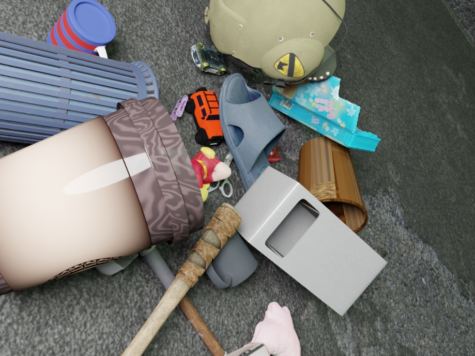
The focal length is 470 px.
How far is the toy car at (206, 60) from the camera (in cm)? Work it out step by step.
Endpoints: (190, 52), (226, 68)
Physical size ≈ 7.3 cm
Apparent size = √((226 - 190)² + (68 - 52)²) = 39 px
Distance from the camera = focal length × physical size / apparent size = 470 × 7.3 / 39 = 88.0 cm
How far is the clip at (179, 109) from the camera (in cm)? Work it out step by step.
Endpoints: (186, 95), (173, 121)
Physical size ≈ 5.0 cm
Apparent size = √((186 - 173)² + (121 - 95)²) = 29 px
Distance from the camera = focal length × physical size / apparent size = 470 × 5.0 / 29 = 81.0 cm
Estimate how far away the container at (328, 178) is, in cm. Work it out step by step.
Endpoints: (299, 153), (368, 216)
Physical size ≈ 18.3 cm
Apparent size = √((368 - 299)² + (216 - 153)²) = 93 px
Distance from the camera = focal length × physical size / apparent size = 470 × 18.3 / 93 = 92.5 cm
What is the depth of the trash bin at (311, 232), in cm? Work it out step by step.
Endpoints: (246, 190), (364, 290)
Physical size ≈ 25.6 cm
Apparent size = √((364 - 246)² + (290 - 190)²) = 155 px
Distance from the camera = focal length × physical size / apparent size = 470 × 25.6 / 155 = 77.6 cm
